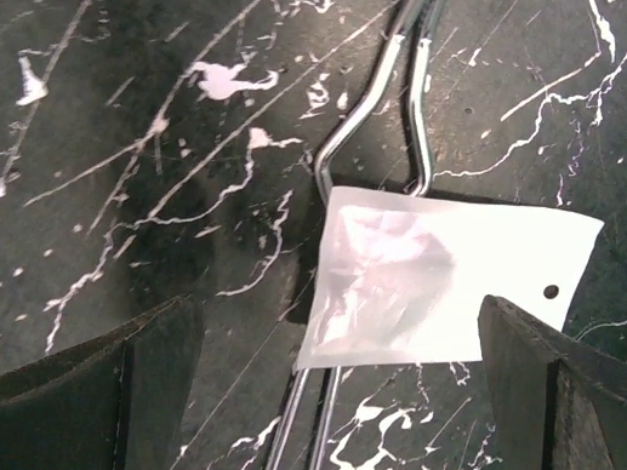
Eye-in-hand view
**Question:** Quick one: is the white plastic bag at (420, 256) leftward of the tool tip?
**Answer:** no

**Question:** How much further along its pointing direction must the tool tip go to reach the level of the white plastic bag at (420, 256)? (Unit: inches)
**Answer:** 0.8 inches ahead.

